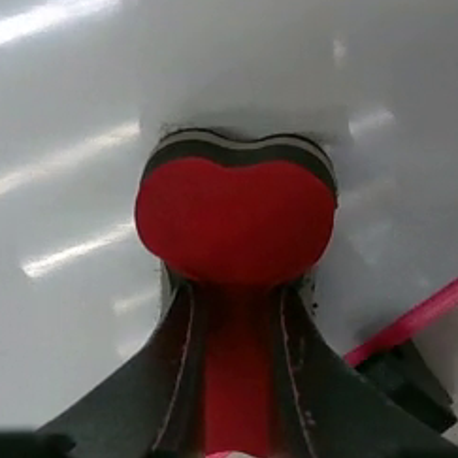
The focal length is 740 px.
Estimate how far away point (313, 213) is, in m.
0.136
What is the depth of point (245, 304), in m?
0.142
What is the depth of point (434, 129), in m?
0.166
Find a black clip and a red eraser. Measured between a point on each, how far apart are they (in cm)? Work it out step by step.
Black clip: pixel (415, 389), depth ≈ 17.8 cm
Red eraser: pixel (236, 212), depth ≈ 13.7 cm
Offset across the image ≈ 6.0 cm
Depth offset = 17.8 - 13.7 = 4.1 cm
Straight-line distance = √(offset across the image² + depth offset²) = √(6.0² + 4.1²) = 7.3 cm
